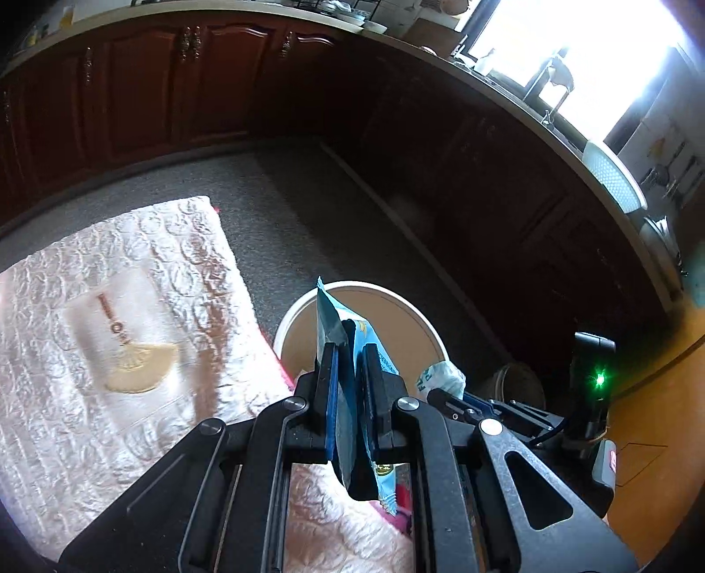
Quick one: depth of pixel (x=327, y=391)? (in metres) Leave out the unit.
0.084
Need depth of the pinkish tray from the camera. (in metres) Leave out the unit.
no pinkish tray in this image
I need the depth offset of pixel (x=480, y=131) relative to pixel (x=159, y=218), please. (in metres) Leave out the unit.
0.555
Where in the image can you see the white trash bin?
(x=437, y=340)
